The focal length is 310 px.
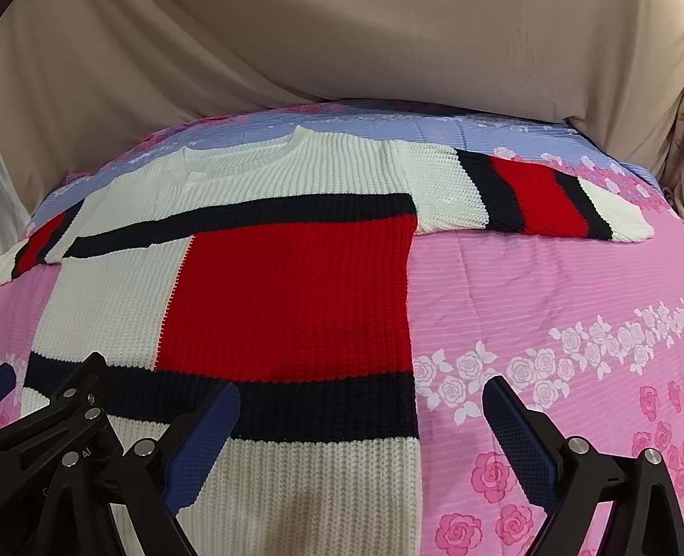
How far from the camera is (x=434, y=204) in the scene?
0.32 m

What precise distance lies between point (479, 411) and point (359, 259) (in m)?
0.16

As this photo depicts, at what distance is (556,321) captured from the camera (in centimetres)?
23.2

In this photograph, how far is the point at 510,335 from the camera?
0.23 m

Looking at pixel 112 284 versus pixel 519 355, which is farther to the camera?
pixel 112 284

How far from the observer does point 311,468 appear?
0.17m

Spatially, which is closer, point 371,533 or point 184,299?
point 371,533

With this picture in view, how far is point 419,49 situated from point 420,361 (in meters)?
0.46

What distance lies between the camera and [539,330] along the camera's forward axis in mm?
229

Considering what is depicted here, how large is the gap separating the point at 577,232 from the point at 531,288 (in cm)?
13.0

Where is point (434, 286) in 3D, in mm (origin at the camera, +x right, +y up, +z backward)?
(82, -7, -265)

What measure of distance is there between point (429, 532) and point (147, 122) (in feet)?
2.70

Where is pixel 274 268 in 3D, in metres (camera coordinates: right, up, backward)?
(-0.062, 0.009, -0.277)

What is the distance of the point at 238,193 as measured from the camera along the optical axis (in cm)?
35.4

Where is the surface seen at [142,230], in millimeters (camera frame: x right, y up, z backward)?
(-254, 64, -329)

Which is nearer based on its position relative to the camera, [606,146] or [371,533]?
[371,533]

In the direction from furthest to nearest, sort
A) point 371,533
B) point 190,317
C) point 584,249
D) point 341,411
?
point 584,249
point 190,317
point 341,411
point 371,533

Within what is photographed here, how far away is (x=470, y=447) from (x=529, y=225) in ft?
0.81

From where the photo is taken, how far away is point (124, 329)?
0.24 meters

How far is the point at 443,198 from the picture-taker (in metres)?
0.33

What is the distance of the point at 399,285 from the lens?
254mm

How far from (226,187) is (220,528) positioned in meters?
0.36

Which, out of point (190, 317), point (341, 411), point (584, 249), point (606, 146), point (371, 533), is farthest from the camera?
point (606, 146)
